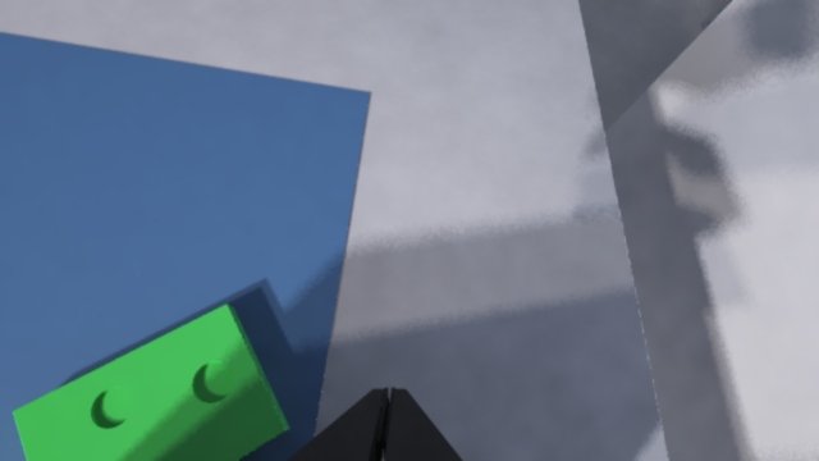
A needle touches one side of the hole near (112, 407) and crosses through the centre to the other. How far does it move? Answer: 2.1cm.
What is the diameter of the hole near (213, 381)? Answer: 2.2cm.
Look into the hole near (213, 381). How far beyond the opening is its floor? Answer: 0.4cm.
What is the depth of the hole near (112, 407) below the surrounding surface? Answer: 0.3cm.
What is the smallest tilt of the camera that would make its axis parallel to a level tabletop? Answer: 68 deg.
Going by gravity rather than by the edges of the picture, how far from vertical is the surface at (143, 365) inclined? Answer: 90 deg.
